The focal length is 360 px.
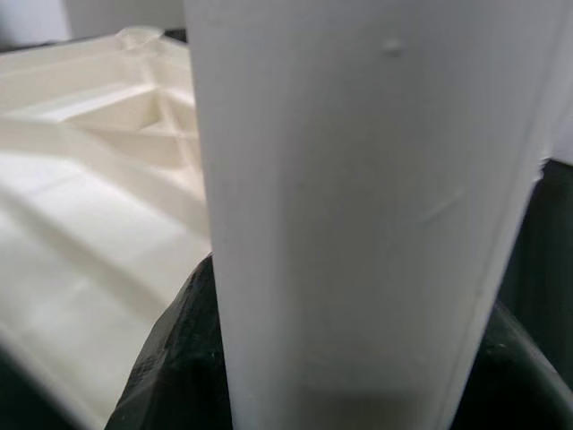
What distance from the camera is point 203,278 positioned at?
2.77 inches

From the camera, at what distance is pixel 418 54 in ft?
0.148

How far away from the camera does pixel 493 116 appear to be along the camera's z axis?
1.92 inches

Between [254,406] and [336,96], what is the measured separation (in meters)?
0.050

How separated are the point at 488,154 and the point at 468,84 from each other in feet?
0.034

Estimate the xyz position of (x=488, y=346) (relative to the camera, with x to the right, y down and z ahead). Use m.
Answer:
(0.033, 0.022, 0.059)

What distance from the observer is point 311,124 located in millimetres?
49

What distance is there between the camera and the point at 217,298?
0.067 m

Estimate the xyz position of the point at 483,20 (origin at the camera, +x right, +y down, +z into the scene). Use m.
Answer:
(0.024, -0.023, 0.044)

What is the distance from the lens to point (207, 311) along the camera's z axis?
2.54 inches

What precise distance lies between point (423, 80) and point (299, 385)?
0.047 meters

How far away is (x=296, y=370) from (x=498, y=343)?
0.033m

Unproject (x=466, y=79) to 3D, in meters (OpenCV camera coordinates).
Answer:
(0.023, -0.017, 0.046)

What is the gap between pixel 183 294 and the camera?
6.9 centimetres

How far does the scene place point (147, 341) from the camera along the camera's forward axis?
0.063m

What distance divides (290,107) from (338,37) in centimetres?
1.0

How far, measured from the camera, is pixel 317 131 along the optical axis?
49 millimetres
